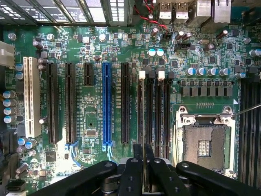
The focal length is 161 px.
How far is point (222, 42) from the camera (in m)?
0.188
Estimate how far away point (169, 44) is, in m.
0.186
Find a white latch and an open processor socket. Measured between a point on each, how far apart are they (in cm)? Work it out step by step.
White latch: pixel (142, 74), depth ≈ 16.9 cm
Open processor socket: pixel (204, 141), depth ≈ 19.1 cm
Difference in the image plane ≈ 10.7 cm
Depth difference = 19.1 - 16.9 = 2.2 cm
Distance = sqrt(difference in the image plane^2 + depth difference^2) = sqrt(10.7^2 + 2.2^2) = 10.9 cm
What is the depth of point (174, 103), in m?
0.189
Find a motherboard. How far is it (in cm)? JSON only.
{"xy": [94, 110], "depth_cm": 18.7}
